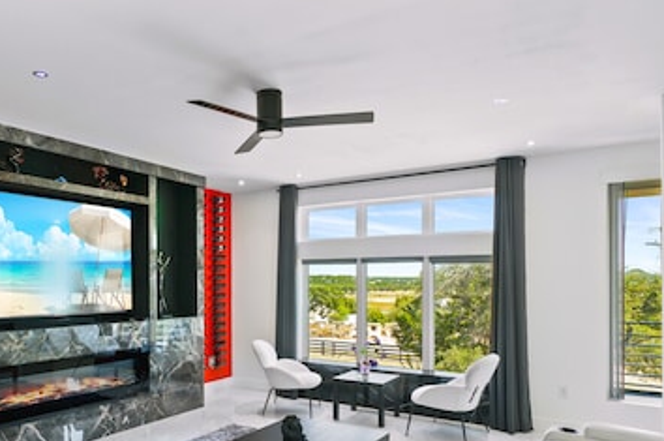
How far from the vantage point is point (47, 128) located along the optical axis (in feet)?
13.8

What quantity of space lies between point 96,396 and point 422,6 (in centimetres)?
419

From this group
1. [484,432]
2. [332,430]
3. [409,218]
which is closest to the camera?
[332,430]

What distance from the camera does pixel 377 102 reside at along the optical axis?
4026 millimetres

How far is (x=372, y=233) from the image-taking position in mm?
6842

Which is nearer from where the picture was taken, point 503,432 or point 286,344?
point 503,432

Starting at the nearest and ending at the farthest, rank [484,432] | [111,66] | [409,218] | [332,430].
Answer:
[111,66] → [332,430] → [484,432] → [409,218]

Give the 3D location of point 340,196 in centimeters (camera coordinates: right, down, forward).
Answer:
(5, -27, 695)

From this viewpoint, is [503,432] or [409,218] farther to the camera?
[409,218]

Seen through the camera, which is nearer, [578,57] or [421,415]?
[578,57]

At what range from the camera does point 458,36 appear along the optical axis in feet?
10.2

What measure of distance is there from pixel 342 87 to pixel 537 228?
10.2ft

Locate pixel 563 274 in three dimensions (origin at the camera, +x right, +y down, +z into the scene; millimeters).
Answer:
(2215, 582, 5763)

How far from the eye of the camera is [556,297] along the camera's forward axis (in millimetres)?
5758

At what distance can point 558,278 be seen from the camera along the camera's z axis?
578 centimetres

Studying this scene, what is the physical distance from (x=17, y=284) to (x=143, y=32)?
8.54 feet

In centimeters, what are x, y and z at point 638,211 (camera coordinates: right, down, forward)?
(279, -3, 569)

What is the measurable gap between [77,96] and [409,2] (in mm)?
2223

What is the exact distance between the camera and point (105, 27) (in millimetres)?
2661

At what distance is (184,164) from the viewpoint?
18.6 ft

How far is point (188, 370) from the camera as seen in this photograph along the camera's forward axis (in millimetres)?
5780

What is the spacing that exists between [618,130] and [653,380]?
237cm

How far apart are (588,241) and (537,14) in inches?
132
